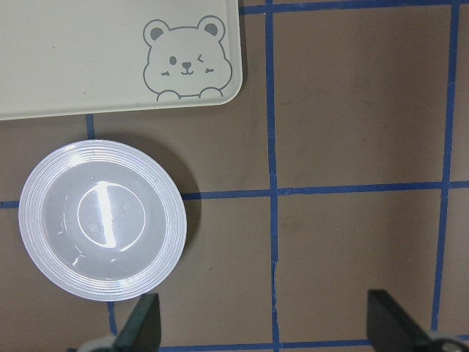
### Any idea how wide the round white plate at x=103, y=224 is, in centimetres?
22.1 centimetres.

